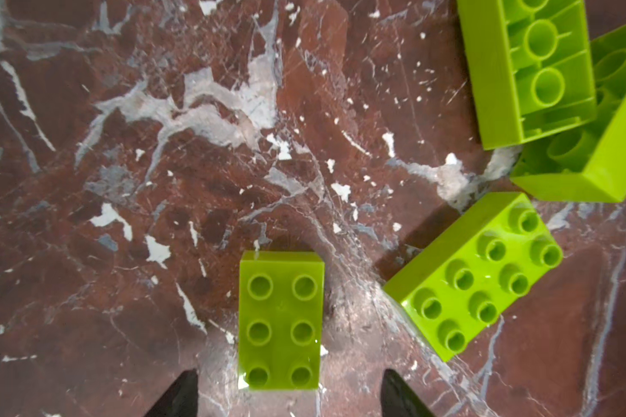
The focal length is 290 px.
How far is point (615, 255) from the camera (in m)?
0.139
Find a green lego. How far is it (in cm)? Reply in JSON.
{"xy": [281, 320], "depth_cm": 10.8}
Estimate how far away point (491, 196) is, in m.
0.125
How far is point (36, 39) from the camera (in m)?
0.109
